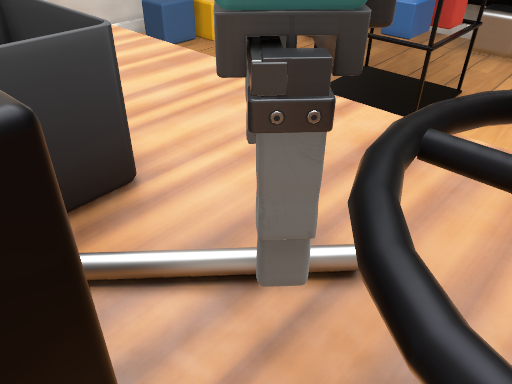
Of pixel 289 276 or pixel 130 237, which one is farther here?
pixel 130 237

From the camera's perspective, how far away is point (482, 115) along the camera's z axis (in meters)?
0.141

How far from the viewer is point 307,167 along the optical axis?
0.140 metres

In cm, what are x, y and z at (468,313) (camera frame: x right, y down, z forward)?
(11.7, 6.7, 24.1)

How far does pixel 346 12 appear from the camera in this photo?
128mm

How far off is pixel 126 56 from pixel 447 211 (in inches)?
18.42

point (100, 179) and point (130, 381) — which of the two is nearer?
point (130, 381)

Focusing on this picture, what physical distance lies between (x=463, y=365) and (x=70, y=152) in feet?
0.913

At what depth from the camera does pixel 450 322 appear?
0.068m

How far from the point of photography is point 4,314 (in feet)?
0.376

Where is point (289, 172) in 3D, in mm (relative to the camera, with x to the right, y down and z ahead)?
(11, -6, 141)

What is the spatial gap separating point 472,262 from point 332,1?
0.211 m

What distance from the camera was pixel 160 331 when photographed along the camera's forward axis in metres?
0.228

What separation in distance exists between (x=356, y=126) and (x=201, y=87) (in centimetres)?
18.9

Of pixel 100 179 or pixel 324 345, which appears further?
pixel 100 179

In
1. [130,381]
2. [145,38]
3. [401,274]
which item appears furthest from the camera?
[145,38]

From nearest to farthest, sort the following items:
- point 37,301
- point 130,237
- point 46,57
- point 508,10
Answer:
point 37,301 < point 46,57 < point 130,237 < point 508,10

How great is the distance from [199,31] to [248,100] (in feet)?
11.403

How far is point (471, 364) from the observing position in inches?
2.45

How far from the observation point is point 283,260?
0.168m

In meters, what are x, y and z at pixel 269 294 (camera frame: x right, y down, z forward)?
(0.008, 0.059, 0.250)

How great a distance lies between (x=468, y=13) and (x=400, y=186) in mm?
3963

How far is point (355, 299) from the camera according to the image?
0.248m
